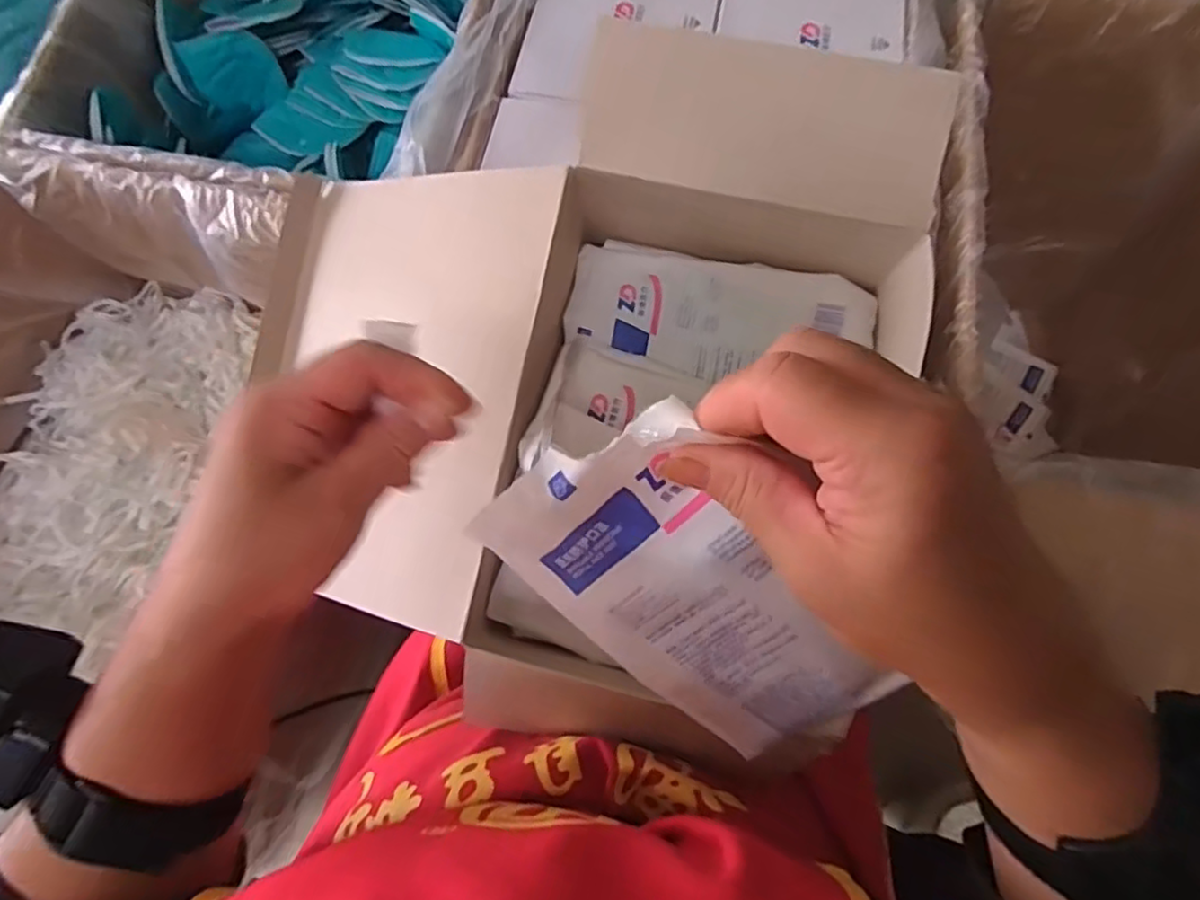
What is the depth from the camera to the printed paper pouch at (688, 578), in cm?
25.7
